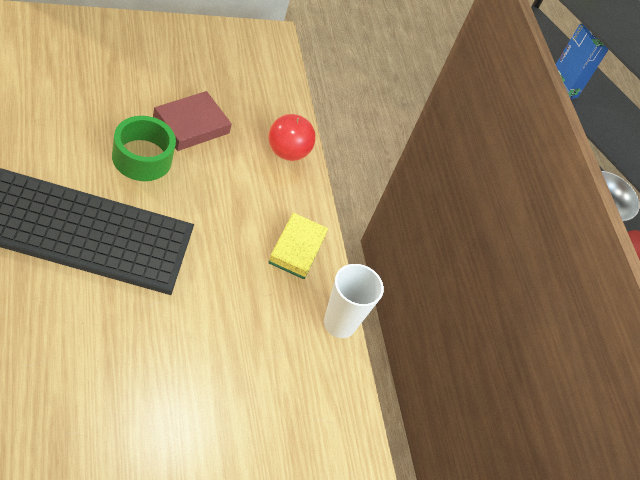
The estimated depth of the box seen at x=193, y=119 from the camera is 1.57 m.
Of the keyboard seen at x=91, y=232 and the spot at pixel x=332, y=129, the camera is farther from the spot at pixel x=332, y=129.
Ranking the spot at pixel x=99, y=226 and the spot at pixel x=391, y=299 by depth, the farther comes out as the spot at pixel x=391, y=299.
